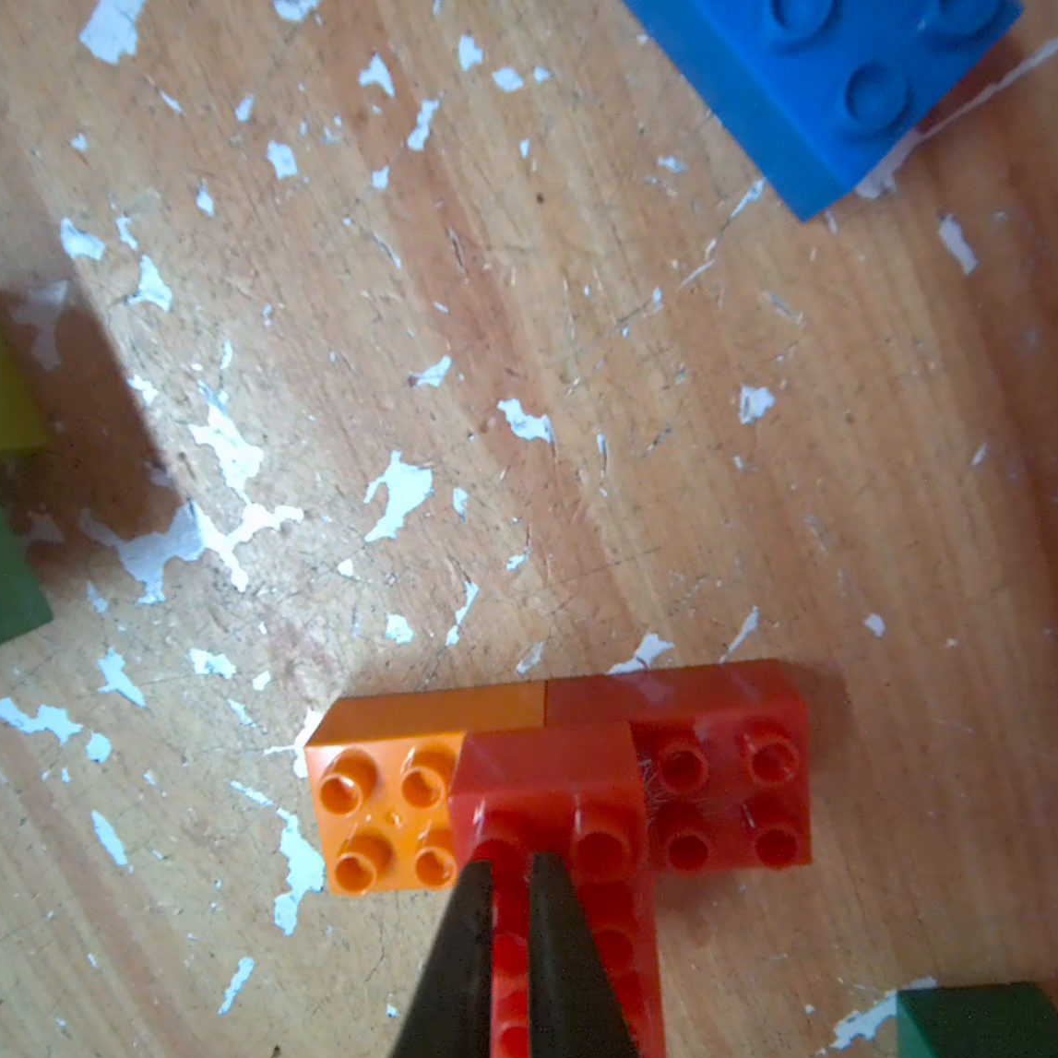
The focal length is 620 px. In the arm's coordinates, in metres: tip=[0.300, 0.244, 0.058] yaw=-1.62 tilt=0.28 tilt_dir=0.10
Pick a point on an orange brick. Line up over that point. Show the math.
Orange brick: at (382, 751)
Spot straight below the gripper: (519, 895)
Offset right in the picture ~ -0.028 m
Offset up in the picture ~ 0.008 m
Picture right, in the arm's axes = (cos(yaw), sin(yaw)) = (cos(-1.62), sin(-1.62)) = (-0.049, -0.999)
Picture up, in the arm's axes = (-sin(yaw), cos(yaw)) = (0.999, -0.049)
Move = offset right * picture right + offset up * picture up = -0.028 * (-0.049, -0.999) + 0.008 * (0.999, -0.049) = (0.009, 0.028) m
Target = tip + move = (0.300, 0.244) + (0.009, 0.028) = (0.309, 0.272) m
Length of the move = sqrt(0.009**2 + 0.028**2) = 0.029 m
Lined up to begin with (within 0.02 m)? 0.029 >= 0.02, so no
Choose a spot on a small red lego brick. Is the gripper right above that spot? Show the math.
Small red lego brick: at (720, 720)
Spot straight below the gripper: (519, 895)
Offset right in the picture ~ 0.036 m
Offset up in the picture ~ 0.016 m
Picture right, in the arm's axes = (cos(yaw), sin(yaw)) = (cos(-1.62), sin(-1.62)) = (-0.049, -0.999)
Picture up, in the arm's axes = (-sin(yaw), cos(yaw)) = (0.999, -0.049)
Move = offset right * picture right + offset up * picture up = 0.036 * (-0.049, -0.999) + 0.016 * (0.999, -0.049) = (0.014, -0.037) m
Target = tip + move = (0.300, 0.244) + (0.014, -0.037) = (0.314, 0.207) m
Length of the move = sqrt(0.014**2 + (-0.037)**2) = 0.040 m
Lined up (within 0.02 m)? 0.040 >= 0.02, so no
